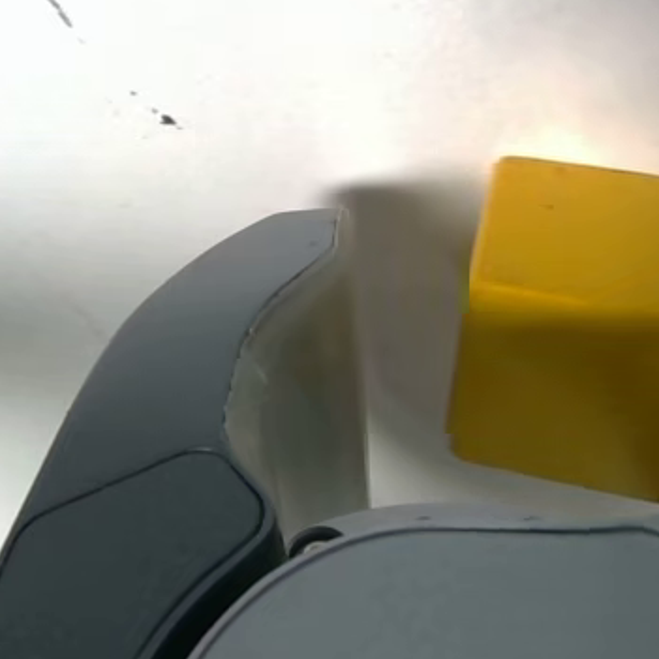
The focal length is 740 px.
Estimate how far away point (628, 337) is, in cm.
10.5
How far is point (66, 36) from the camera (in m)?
0.146
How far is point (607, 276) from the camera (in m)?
0.108
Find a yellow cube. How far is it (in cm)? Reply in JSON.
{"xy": [603, 323], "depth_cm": 10.5}
